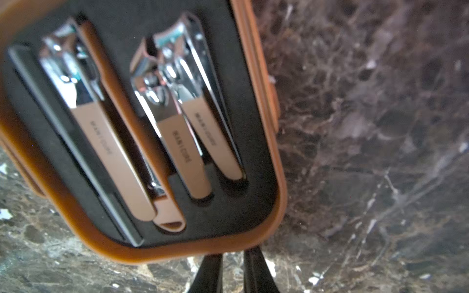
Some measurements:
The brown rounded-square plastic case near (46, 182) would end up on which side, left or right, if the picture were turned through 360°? left
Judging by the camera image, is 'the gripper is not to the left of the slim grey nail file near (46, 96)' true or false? true
